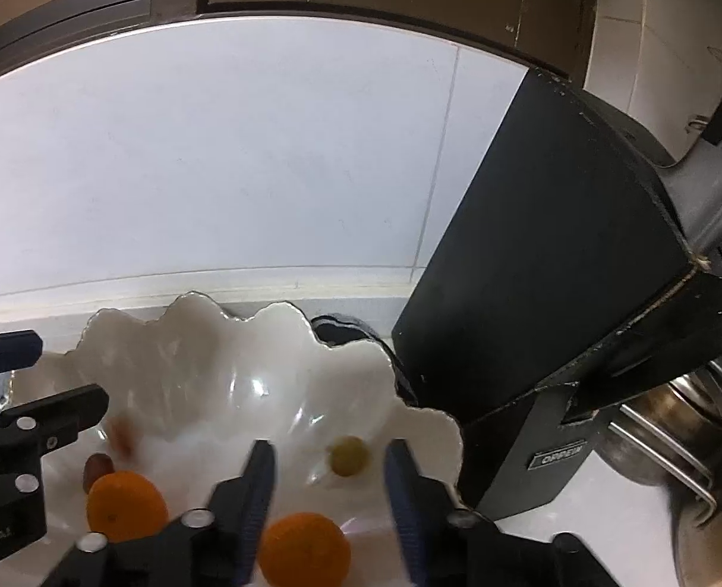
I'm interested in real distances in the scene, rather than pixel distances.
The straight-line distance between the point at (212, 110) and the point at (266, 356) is 16.1 centimeters.
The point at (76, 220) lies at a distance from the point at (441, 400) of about 28.2 centimeters.
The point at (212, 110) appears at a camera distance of 19.7 centimeters.
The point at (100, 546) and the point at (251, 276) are 23.6 centimeters apart.
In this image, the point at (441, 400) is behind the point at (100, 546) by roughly 15.4 centimeters.
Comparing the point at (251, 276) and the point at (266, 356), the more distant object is the point at (251, 276).
